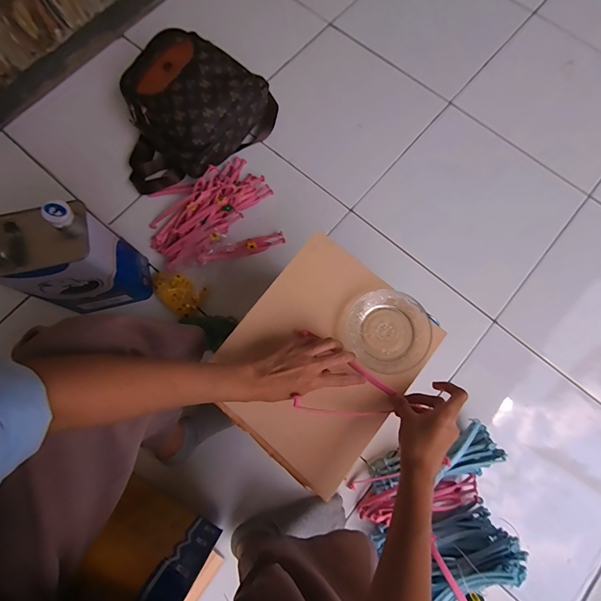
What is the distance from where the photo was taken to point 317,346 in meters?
0.442

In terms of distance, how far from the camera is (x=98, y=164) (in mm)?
948

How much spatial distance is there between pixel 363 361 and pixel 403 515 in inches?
7.37

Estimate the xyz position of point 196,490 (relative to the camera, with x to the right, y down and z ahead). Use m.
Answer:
(-0.193, 0.352, 0.650)

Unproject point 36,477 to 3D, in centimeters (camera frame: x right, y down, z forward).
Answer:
(-24.4, 16.3, 32.4)

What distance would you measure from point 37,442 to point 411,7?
1.212 metres

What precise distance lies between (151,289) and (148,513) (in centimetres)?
41.7

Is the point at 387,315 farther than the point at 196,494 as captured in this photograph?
No

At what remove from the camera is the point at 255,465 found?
0.678m

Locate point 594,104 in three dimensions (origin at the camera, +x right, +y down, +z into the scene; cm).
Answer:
(75.2, -50.2, 89.8)

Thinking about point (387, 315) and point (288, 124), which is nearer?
point (387, 315)

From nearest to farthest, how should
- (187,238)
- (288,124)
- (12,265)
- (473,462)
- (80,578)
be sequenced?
(80,578)
(12,265)
(473,462)
(187,238)
(288,124)

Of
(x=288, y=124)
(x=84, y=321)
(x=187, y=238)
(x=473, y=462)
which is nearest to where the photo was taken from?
(x=84, y=321)

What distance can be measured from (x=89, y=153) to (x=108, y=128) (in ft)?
0.280

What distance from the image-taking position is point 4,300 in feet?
3.034

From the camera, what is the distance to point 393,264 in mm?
813

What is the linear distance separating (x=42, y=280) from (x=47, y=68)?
2.033ft

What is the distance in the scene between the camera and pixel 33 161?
0.869 meters

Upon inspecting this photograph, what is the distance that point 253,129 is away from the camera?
82.3 centimetres

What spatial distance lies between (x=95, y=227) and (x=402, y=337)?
50.4 centimetres

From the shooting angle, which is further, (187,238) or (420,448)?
(187,238)

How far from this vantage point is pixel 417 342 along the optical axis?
1.576 feet

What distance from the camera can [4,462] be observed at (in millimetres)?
223
